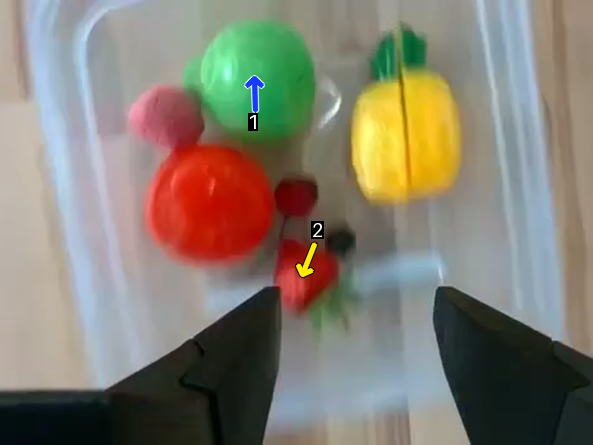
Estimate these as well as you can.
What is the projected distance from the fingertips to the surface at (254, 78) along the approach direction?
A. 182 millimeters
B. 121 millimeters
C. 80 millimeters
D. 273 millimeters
C
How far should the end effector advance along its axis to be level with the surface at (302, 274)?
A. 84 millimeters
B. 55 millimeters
A
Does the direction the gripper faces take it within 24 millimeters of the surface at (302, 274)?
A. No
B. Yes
A
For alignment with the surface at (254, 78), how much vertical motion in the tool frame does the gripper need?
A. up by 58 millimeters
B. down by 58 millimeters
A
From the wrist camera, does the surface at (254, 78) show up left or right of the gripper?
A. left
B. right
A
